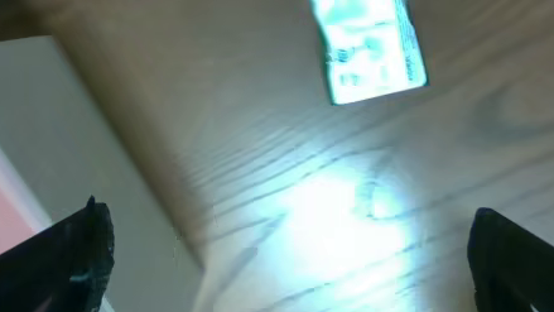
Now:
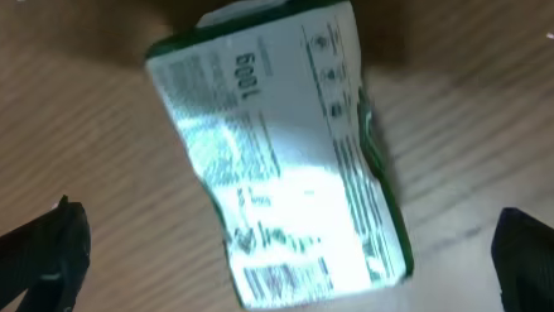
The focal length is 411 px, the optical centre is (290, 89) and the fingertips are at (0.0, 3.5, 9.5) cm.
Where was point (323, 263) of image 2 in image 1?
[384, 69]
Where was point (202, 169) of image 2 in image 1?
[320, 15]
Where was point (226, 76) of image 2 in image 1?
out of view
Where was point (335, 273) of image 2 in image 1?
[390, 75]
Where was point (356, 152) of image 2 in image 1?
[403, 4]
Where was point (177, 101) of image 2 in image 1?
out of view
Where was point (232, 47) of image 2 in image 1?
out of view
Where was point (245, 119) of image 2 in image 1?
out of view
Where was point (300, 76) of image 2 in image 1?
out of view
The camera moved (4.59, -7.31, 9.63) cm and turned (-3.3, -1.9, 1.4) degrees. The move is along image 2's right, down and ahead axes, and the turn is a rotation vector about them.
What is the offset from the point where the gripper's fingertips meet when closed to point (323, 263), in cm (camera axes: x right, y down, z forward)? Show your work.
In image 1: (384, 69)
Lens distortion: small
Corrected for the turn = (384, 69) rotated by (3.3, 1.9, -1.4) degrees = (398, 42)
Parallax in y = 42 - 263 = -221 px
Pixels from centre = 42 - 89 = -47 px
Depth = (focal length * move down - pixels from centre * move ahead) / parallax = (411 * (-7.31) - (-47) * 9.63) / (-221) = (-3004.41 - (-452.61)) / (-221) = -2551.8 / (-221) = 11.5 cm
Right of the camera = (x - centre x) * depth / focal length = (323 - 290) * 11.5 / 411 = 0.9 cm
Down from the camera = (y - centre y) * depth / focal length = (263 - 89) * 11.5 / 411 = 4.9 cm
From the fingertips = (right, down, depth) - fingertips = (0.9, 4.9, 11.5) - (0.0, 3.5, 9.5) = (0.9, 1.4, 2.0) cm
Is that point where the fingertips would close? no
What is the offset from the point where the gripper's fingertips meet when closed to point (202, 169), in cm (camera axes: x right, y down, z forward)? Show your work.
In image 1: (320, 15)
Lens distortion: small
Corrected for the turn = (320, 15) rotated by (3.3, 1.9, -1.4) degrees = (332, -11)
Parallax in y = -11 - 169 = -180 px
Pixels from centre = -11 - 89 = -100 px
Depth = (focal length * move down - pixels from centre * move ahead) / parallax = (411 * (-7.31) - (-100) * 9.63) / (-180) = (-3004.41 - (-963)) / (-180) = -2041.41 / (-180) = 11.3 cm
Right of the camera = (x - centre x) * depth / focal length = (202 - 290) * 11.3 / 411 = -2.4 cm
Down from the camera = (y - centre y) * depth / focal length = (169 - 89) * 11.3 / 411 = 2.2 cm
From the fingertips = (right, down, depth) - fingertips = (-2.4, 2.2, 11.3) - (0.0, 3.5, 9.5) = (-2.4, -1.3, 1.8) cm
Is that point where the fingertips would close? no
